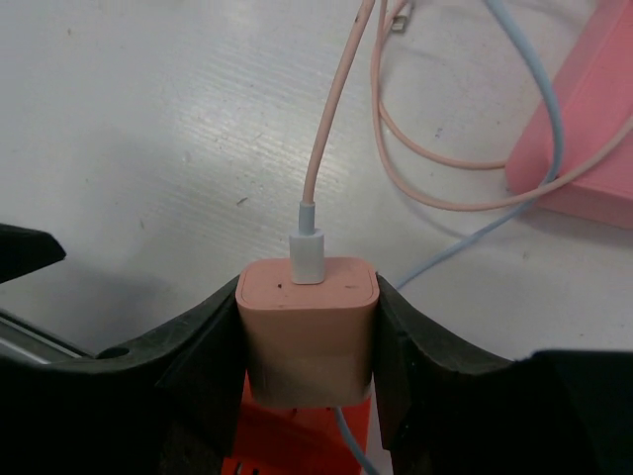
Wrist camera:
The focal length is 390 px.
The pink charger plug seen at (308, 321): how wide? ~3.6cm
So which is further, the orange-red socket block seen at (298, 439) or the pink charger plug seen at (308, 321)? the orange-red socket block
